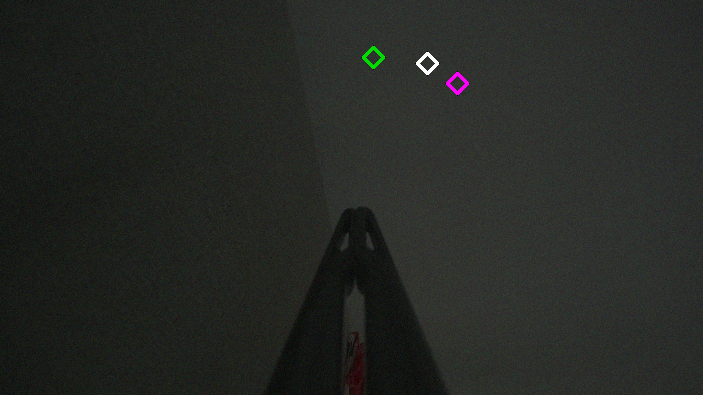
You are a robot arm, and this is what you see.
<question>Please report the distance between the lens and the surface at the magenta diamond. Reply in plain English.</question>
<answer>It's about 17.9 inches away.</answer>
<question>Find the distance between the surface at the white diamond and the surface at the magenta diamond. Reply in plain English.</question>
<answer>Roughly 2.5 inches.</answer>
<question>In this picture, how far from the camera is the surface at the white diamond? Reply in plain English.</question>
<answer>That's 17.3 inches.</answer>
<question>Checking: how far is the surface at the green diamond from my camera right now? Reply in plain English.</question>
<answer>Looks like 17.6 inches.</answer>
